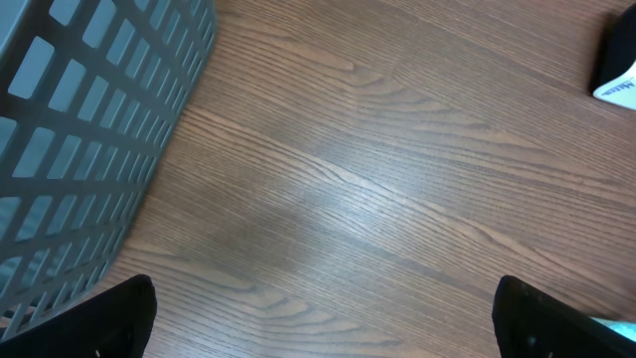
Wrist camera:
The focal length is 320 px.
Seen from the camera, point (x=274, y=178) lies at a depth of 370 mm.
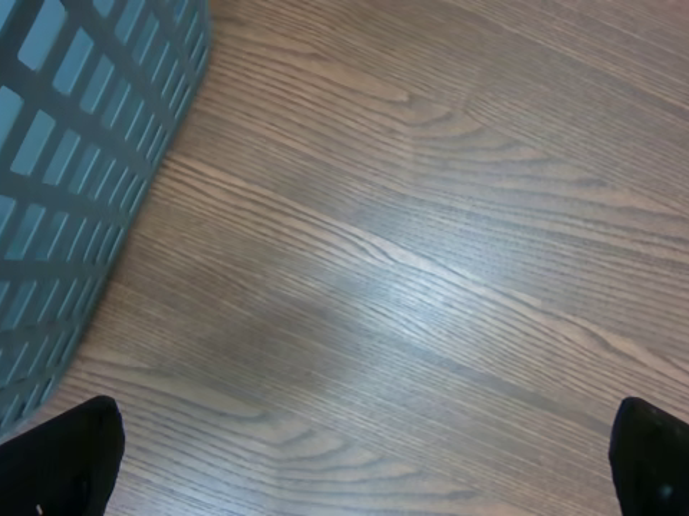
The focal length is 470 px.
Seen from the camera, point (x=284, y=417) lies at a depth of 365 mm.
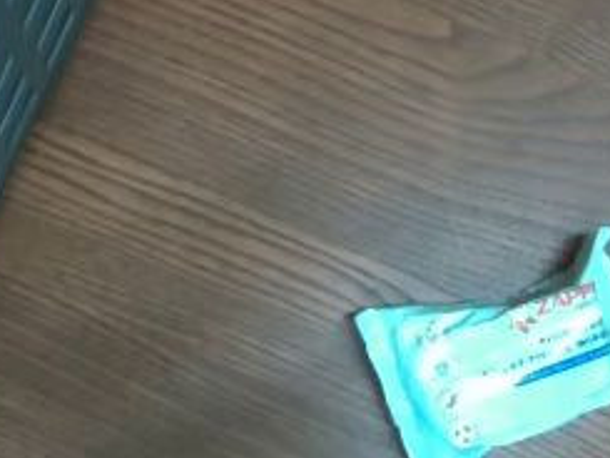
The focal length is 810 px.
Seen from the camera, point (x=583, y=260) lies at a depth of 357 mm.
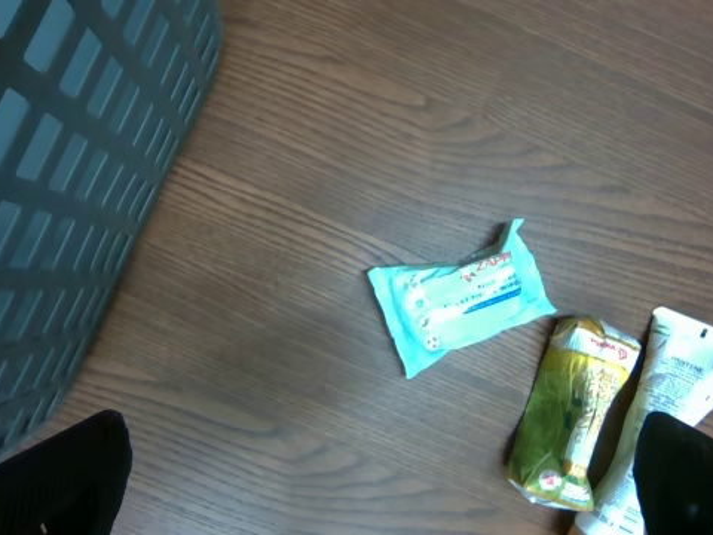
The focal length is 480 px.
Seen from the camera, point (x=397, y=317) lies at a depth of 352 mm.
